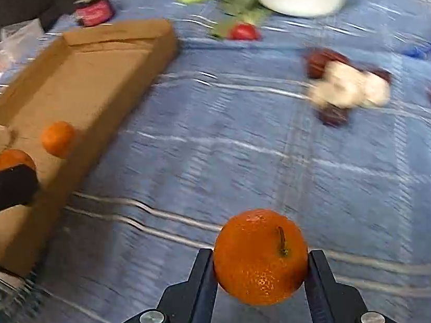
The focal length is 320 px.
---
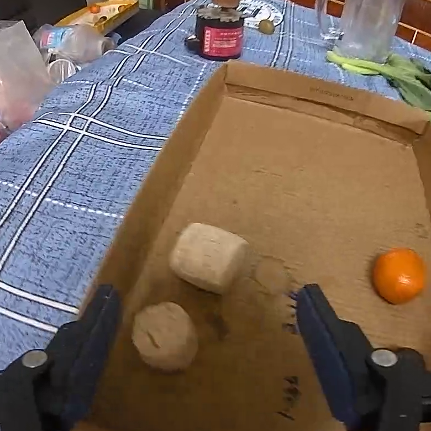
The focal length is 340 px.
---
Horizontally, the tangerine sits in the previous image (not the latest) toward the left.
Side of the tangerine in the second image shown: right.
